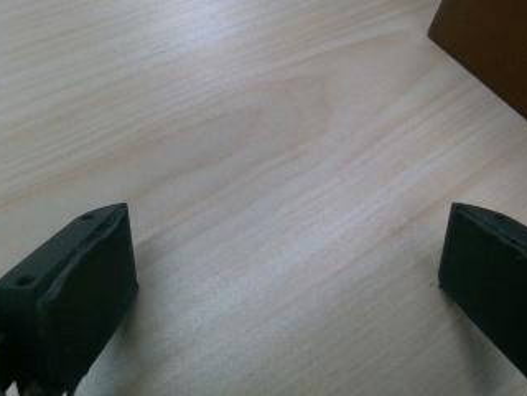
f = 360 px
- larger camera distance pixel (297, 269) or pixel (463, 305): Pixel (297, 269)
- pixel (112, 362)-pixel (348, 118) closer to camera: Pixel (112, 362)
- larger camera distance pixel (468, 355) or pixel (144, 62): Pixel (144, 62)
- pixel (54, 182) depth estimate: 4.7 inches
